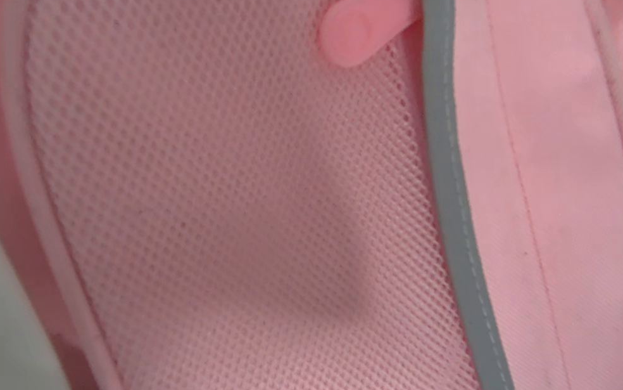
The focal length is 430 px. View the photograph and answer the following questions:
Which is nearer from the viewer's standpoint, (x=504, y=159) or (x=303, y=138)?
(x=303, y=138)

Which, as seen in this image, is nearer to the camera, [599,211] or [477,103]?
[477,103]

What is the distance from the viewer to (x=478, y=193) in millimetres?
118

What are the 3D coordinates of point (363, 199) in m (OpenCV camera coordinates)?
(0.012, 0.001, 0.107)

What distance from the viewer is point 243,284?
98 mm

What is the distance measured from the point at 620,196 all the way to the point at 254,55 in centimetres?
12.4

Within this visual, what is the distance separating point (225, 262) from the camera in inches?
3.74

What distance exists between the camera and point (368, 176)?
0.107 m

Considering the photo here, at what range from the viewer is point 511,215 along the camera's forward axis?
0.126 m

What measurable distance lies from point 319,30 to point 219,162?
37 millimetres

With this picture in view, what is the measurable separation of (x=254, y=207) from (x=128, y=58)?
0.040 meters

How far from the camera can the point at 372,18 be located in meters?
0.103

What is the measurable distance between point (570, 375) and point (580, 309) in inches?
0.78

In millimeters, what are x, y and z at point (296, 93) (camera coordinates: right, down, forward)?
(-4, -23, 101)

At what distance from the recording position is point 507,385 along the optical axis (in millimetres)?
130

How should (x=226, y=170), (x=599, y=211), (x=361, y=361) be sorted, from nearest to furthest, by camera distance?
(x=226, y=170) → (x=361, y=361) → (x=599, y=211)

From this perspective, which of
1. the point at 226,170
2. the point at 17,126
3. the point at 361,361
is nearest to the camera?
the point at 17,126

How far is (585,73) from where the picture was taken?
0.473 feet

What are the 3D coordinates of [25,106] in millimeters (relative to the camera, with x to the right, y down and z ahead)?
(-52, -15, 72)

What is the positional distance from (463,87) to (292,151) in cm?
5.1

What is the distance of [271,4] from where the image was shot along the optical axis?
0.307ft
